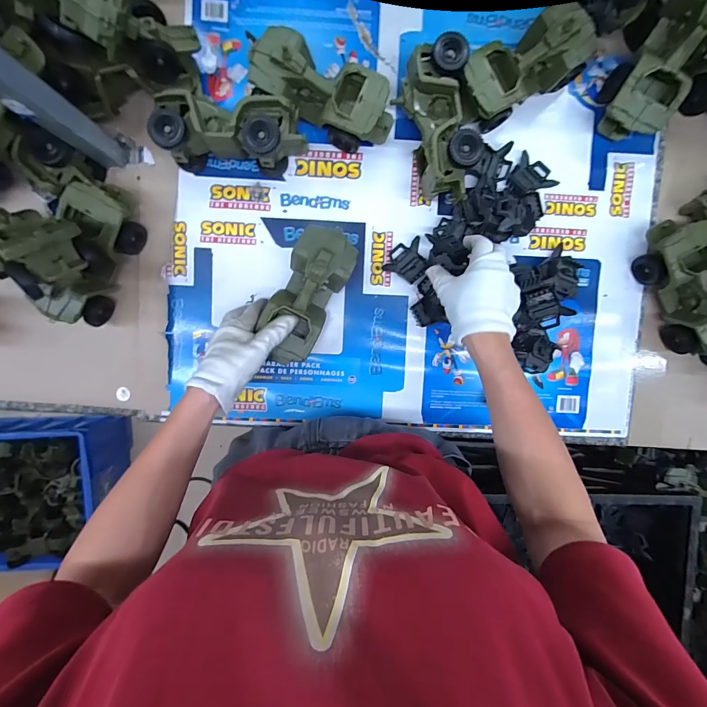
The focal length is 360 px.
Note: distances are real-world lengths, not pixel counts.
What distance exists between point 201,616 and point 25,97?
48.3 cm

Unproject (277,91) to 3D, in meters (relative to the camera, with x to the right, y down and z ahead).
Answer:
(-0.094, -0.322, 0.438)

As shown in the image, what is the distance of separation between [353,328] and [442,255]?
16.2cm

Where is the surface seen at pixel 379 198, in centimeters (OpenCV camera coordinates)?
(3.8, -22.5, 51.8)

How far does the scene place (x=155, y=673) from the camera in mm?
154

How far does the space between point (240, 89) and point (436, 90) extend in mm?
272

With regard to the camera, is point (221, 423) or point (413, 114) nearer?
point (413, 114)

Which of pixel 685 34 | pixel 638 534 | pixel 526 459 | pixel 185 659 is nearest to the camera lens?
pixel 185 659

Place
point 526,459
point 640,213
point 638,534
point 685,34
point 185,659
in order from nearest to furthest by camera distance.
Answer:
point 185,659, point 526,459, point 685,34, point 640,213, point 638,534

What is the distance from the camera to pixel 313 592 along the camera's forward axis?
0.188 m

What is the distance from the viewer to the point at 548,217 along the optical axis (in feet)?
1.720

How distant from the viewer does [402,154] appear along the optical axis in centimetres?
51.5

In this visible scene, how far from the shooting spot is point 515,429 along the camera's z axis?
371mm

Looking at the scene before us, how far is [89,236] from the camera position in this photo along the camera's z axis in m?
0.451

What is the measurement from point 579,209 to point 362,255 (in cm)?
32.7

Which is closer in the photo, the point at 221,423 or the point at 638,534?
the point at 221,423

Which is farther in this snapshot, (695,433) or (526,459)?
(695,433)

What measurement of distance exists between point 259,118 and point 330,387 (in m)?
0.361

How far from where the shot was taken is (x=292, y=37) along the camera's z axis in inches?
16.94

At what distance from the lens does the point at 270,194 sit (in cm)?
51.2

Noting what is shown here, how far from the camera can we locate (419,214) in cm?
51.7

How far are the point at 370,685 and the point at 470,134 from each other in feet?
1.683

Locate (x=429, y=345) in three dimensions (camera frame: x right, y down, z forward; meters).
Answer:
(0.114, -0.011, 0.535)
